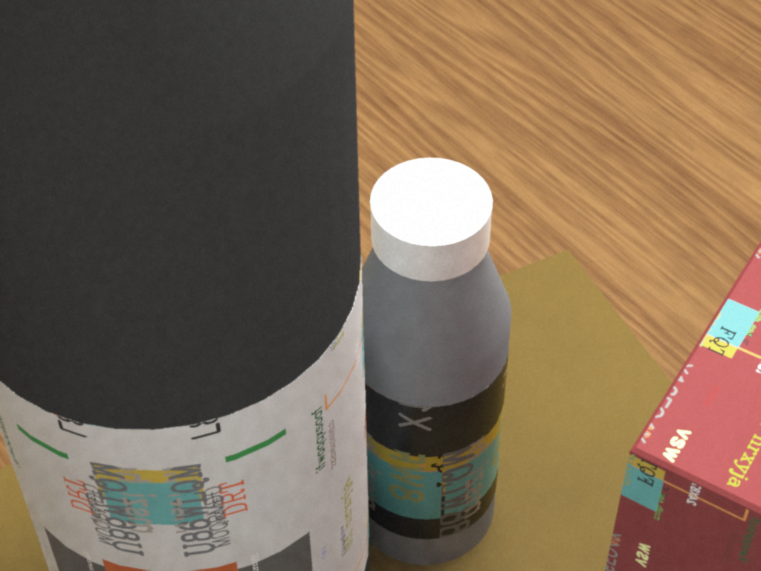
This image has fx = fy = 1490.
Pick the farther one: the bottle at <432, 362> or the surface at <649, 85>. the surface at <649, 85>
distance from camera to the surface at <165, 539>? about 33.2 centimetres
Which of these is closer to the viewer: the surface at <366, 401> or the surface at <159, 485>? the surface at <159, 485>
